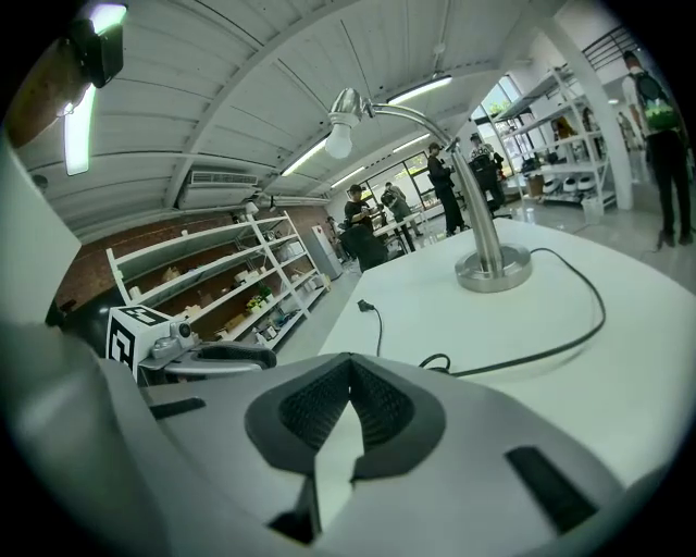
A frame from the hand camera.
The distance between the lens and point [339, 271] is 4.49 m.
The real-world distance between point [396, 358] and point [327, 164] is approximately 4.84 m.
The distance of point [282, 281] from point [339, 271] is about 1.69 m.
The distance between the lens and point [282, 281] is 3.22 m.
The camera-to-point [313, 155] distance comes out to 3.12 m.
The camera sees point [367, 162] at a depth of 4.41 m.
